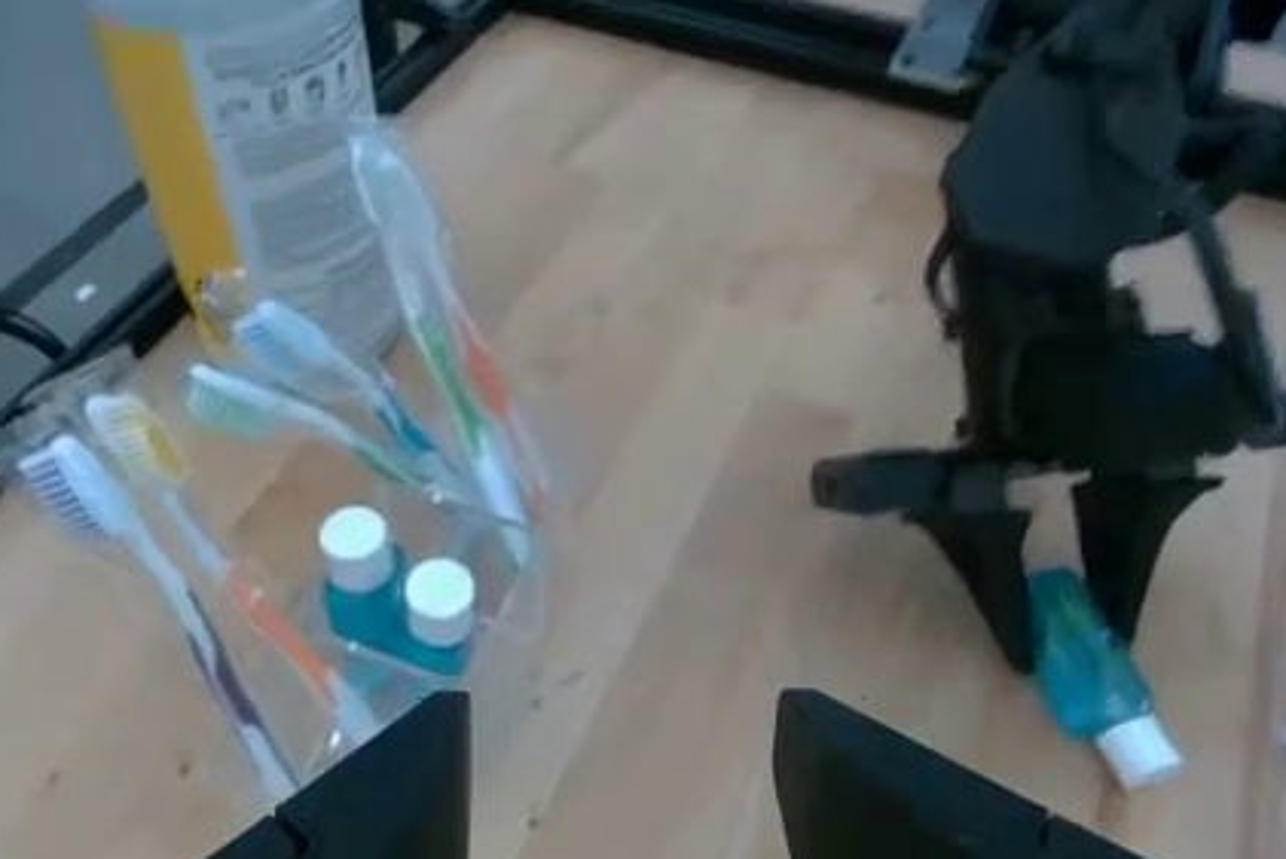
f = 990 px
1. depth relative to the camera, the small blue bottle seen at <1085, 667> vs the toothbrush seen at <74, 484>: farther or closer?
farther
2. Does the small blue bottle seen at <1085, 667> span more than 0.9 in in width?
yes
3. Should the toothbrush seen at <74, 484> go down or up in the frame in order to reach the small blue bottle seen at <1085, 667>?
down
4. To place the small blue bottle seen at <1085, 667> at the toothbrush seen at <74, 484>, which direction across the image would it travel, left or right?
left
